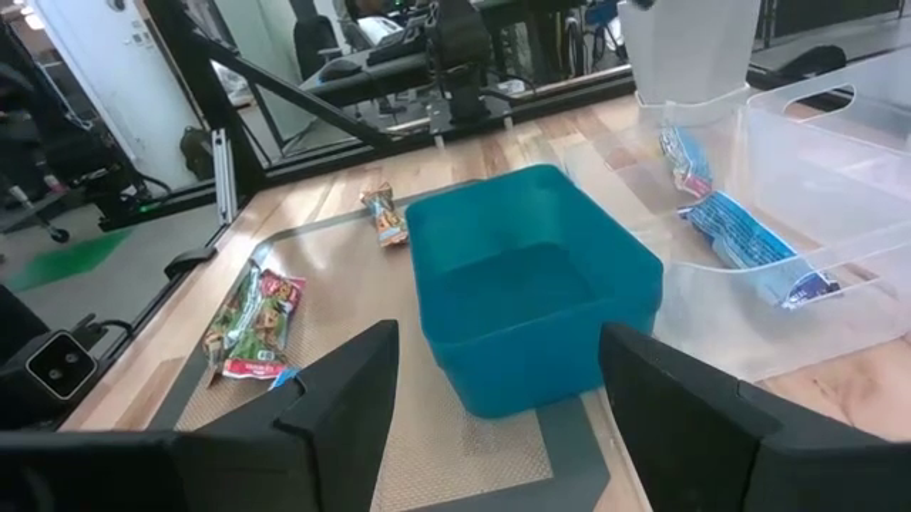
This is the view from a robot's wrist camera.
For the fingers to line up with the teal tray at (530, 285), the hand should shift 4.6 cm to the right.
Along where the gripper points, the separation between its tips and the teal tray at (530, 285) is 23.2 cm.
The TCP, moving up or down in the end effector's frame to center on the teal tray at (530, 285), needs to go 9.0 cm down.
